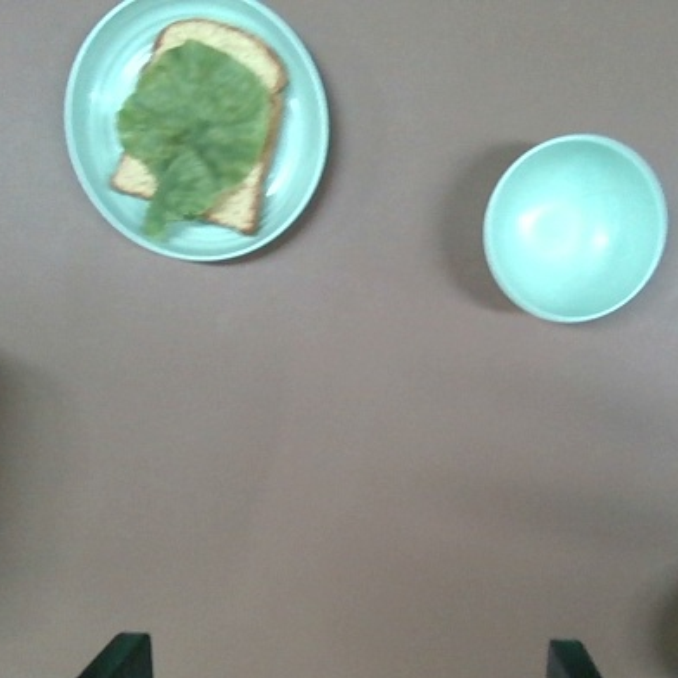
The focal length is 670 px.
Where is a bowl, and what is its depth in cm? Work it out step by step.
Position in the image: (578, 211)
Endpoints: (575, 135), (575, 320)
Apparent span = 320 - 135 = 185 px
Actual span: about 13.5 cm
Distance from the camera = focal length * actual span / apparent span = 670 * 13.5 / 185 = 48.9 cm
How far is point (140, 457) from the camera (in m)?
0.59
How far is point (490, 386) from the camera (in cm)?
57.7
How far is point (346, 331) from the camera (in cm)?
56.6
